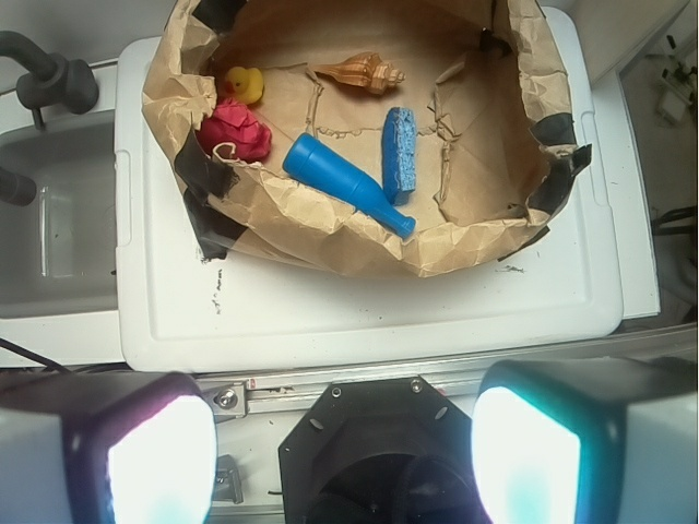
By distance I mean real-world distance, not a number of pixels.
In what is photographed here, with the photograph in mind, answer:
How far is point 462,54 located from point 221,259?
265 mm

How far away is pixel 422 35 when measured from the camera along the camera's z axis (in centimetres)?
29.0

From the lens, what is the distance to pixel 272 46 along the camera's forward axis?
29.1 centimetres

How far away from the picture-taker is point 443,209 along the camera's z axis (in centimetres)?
29.1

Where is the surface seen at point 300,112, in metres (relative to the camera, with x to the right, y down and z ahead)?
(-0.026, -0.129, 0.297)

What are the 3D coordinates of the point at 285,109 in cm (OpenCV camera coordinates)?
(-3.9, -13.1, 29.7)

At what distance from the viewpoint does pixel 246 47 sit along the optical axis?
28.8cm

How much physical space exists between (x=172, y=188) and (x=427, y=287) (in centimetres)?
22.5

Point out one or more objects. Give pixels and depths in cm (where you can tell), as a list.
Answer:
- white lid [359,307]
- bottle [343,182]: 26.9 cm

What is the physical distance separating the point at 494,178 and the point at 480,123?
4.8cm

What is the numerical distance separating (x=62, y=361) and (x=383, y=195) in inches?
12.33

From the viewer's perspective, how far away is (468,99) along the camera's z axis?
0.293m

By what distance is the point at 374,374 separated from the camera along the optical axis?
286 millimetres

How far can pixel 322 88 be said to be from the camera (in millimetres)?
299

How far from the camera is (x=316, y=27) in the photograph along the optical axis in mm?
285
